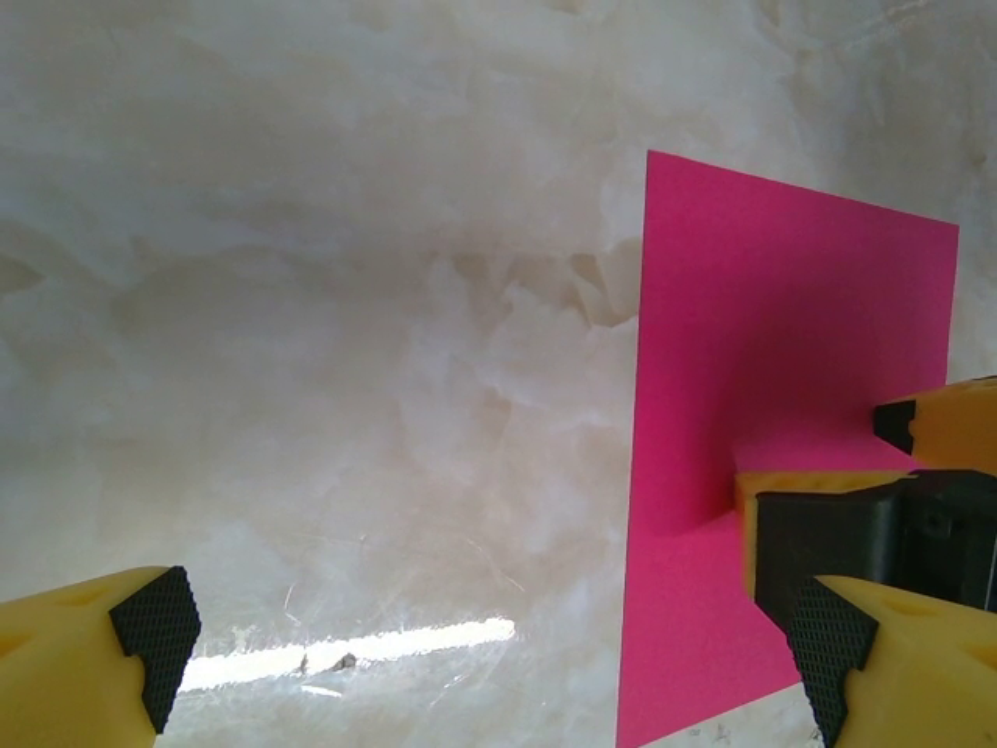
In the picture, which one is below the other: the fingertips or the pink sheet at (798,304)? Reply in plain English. The fingertips appear below the pink sheet at (798,304) in the picture.
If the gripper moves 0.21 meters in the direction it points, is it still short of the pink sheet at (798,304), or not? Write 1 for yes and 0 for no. 0
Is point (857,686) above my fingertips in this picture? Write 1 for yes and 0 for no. 0.
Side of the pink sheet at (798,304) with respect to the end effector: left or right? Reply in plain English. To grasp the pink sheet at (798,304), the jaws have to slide right.
